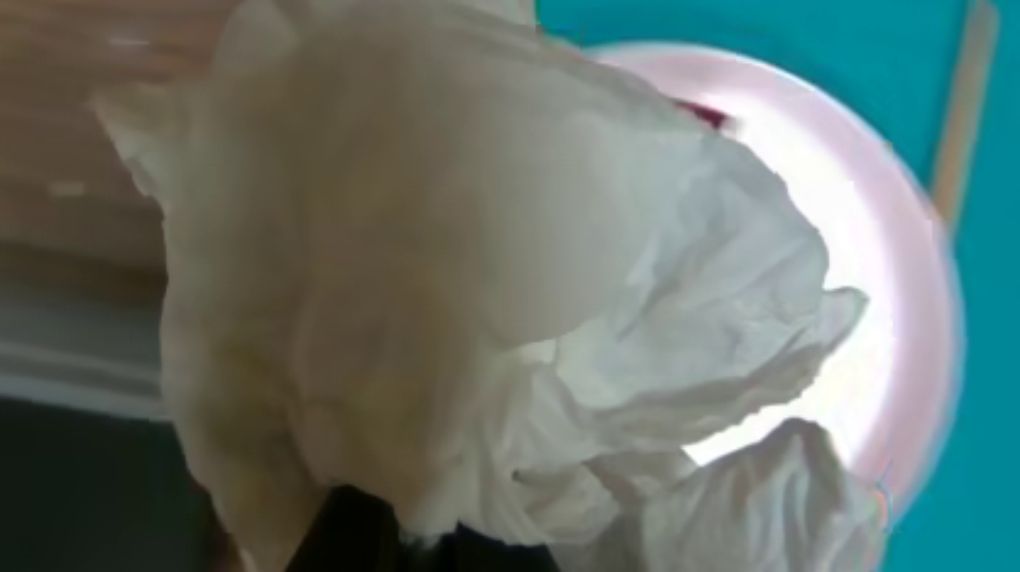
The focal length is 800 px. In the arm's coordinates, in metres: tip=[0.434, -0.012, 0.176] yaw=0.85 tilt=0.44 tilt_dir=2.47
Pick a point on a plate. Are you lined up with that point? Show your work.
Plate: pixel (881, 394)
Where the gripper would land: (433, 280)
Offset right in the image ~ 0.147 m
Offset up in the image ~ -0.034 m
Image right, in the arm's axes = (cos(yaw), sin(yaw)) = (cos(0.85), sin(0.85)) = (0.660, 0.751)
Image up, in the arm's axes = (-sin(yaw), cos(yaw)) = (-0.751, 0.660)
Move = offset right * image right + offset up * image up = 0.147 * (0.660, 0.751) + (-0.034) * (-0.751, 0.660) = (0.123, 0.088) m
New position = tip + move = (0.434, -0.012) + (0.123, 0.088) = (0.557, 0.076) m
Distance to move = sqrt(0.123**2 + 0.088**2) = 0.151 m
Lined up (within 0.02 m)? 0.151 >= 0.02, so no
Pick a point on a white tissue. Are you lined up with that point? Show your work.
White tissue: pixel (497, 267)
Where the gripper would land: (433, 280)
Offset right in the image ~ 0.008 m
Offset up in the image ~ 0.026 m
Image right, in the arm's axes = (cos(yaw), sin(yaw)) = (cos(0.85), sin(0.85)) = (0.660, 0.751)
Image up, in the arm's axes = (-sin(yaw), cos(yaw)) = (-0.751, 0.660)
Move = offset right * image right + offset up * image up = 0.008 * (0.660, 0.751) + 0.026 * (-0.751, 0.660) = (-0.014, 0.023) m
New position = tip + move = (0.434, -0.012) + (-0.014, 0.023) = (0.420, 0.011) m
Distance to move = sqrt((-0.014)**2 + 0.023**2) = 0.027 m
Lined up (within 0.02 m)? 0.027 >= 0.02, so no
